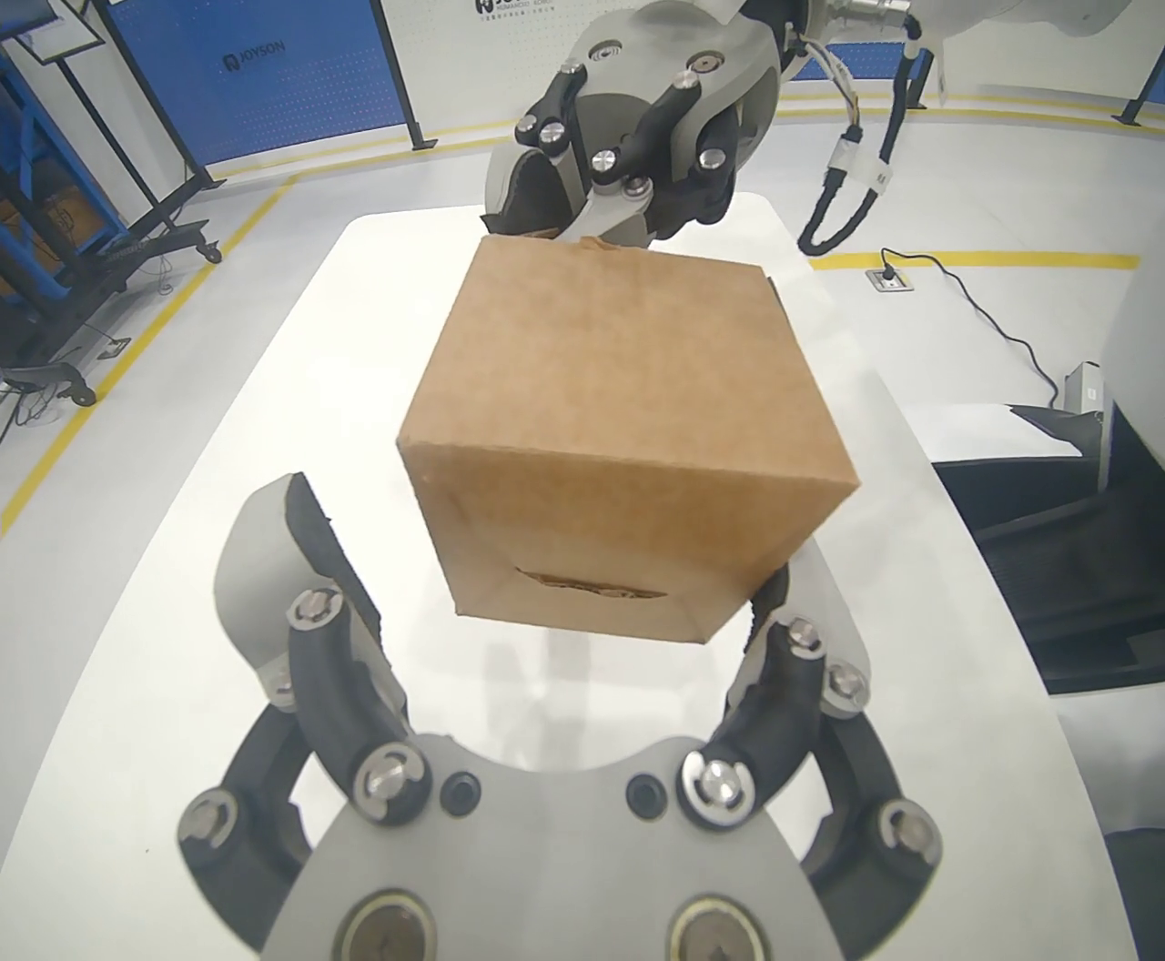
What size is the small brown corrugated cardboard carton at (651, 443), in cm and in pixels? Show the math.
True span ≈ 7.8 cm
Opposite edges: (408, 411), (853, 471)
Span in the image = √((853 − 408)² + (471 − 411)²) = 449 px
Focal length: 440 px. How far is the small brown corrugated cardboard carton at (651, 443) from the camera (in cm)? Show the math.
Depth = focal length × true span ÷ span in the image = 440 × 7.8 ÷ 449 = 7.6 cm
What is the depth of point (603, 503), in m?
0.082
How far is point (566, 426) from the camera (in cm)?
7.6
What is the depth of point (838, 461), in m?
0.074
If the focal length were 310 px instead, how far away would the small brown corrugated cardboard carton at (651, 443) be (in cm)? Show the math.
Depth = focal length × true span ÷ span in the image = 310 × 7.8 ÷ 449 = 5.4 cm
